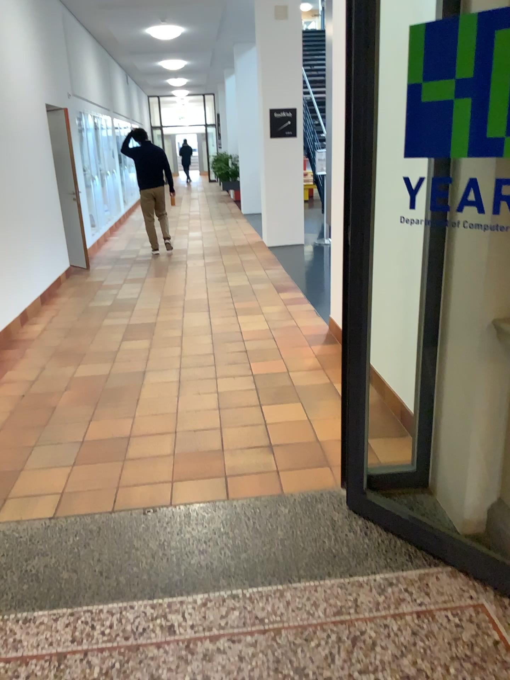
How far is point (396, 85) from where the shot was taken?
2846mm

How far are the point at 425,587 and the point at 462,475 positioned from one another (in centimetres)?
45

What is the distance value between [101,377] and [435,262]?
2592 millimetres

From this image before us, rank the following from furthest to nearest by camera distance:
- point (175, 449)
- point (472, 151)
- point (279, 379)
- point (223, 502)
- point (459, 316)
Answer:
point (279, 379), point (175, 449), point (223, 502), point (459, 316), point (472, 151)

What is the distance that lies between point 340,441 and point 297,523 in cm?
38

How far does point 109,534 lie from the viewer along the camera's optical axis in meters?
2.32

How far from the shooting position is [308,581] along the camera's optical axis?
6.63 ft

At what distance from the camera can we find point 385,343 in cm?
338

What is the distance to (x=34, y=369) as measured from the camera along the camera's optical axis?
4.19 m

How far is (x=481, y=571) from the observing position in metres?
1.96

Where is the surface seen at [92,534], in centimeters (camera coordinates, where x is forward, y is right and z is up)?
(233, -66, -83)

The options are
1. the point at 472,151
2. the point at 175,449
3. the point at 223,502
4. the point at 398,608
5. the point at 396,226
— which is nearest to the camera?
the point at 472,151

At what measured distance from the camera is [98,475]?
9.00ft

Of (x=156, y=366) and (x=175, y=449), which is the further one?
(x=156, y=366)

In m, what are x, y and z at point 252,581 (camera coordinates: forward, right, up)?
(2.04, -0.01, -0.90)

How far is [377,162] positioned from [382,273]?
0.63 meters

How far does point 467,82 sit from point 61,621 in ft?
6.94

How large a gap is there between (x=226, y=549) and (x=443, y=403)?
1.06m

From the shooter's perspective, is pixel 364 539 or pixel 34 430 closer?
pixel 364 539

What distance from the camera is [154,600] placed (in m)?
1.96

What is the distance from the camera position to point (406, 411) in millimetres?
3217

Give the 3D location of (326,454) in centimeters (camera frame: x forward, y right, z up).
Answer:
(285, 37, -61)

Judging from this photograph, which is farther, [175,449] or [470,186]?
[175,449]
